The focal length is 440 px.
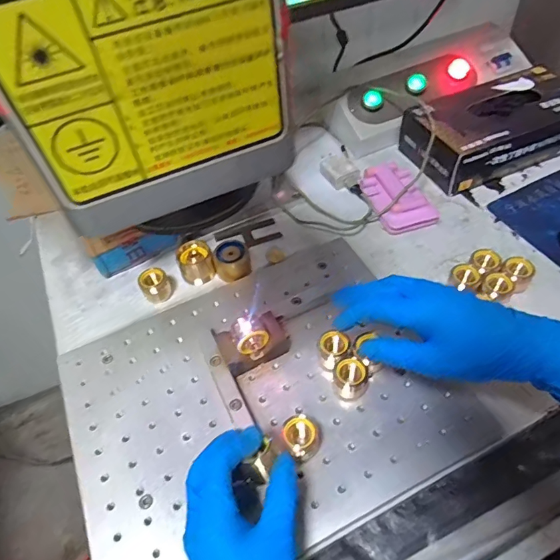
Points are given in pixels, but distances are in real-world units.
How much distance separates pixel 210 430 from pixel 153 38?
33.6cm

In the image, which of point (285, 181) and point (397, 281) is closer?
point (397, 281)

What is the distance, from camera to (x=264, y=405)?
40.8cm

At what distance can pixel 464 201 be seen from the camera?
56.0 cm

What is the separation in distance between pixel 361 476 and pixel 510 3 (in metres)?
0.954

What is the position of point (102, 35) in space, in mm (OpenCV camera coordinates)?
(-51, -71, 128)

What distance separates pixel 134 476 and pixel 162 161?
0.308 m

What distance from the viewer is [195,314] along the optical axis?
48.1 cm

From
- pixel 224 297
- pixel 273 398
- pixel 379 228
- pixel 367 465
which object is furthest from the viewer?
pixel 379 228

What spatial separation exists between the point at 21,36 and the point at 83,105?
24 mm

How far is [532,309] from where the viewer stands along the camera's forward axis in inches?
18.45

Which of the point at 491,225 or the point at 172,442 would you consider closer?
the point at 172,442

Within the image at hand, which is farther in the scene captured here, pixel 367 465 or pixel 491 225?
pixel 491 225

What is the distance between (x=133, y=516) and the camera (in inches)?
14.01

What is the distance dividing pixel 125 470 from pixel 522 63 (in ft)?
2.532

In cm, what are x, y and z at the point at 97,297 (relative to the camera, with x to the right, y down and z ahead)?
(-21.3, 2.1, 51.8)

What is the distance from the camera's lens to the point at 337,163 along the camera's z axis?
0.597 meters

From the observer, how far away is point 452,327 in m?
0.327

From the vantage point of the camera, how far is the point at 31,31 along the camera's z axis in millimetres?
121

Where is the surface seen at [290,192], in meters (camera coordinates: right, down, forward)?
(0.014, -0.115, 0.583)

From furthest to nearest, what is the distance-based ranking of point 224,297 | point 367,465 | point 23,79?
1. point 224,297
2. point 367,465
3. point 23,79

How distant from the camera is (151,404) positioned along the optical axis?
41.7 centimetres

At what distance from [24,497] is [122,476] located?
0.948m
